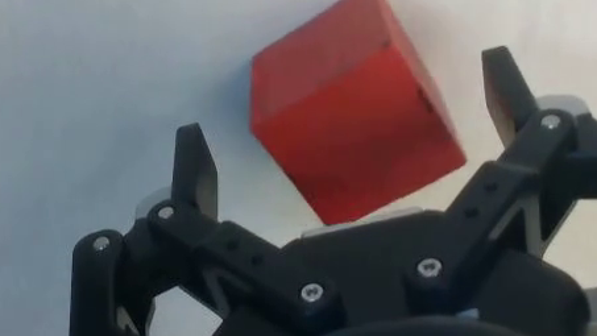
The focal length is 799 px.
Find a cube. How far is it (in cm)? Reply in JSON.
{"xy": [356, 104], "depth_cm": 22.9}
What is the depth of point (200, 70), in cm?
28.1
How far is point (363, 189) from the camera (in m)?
0.246
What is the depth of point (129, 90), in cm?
28.6
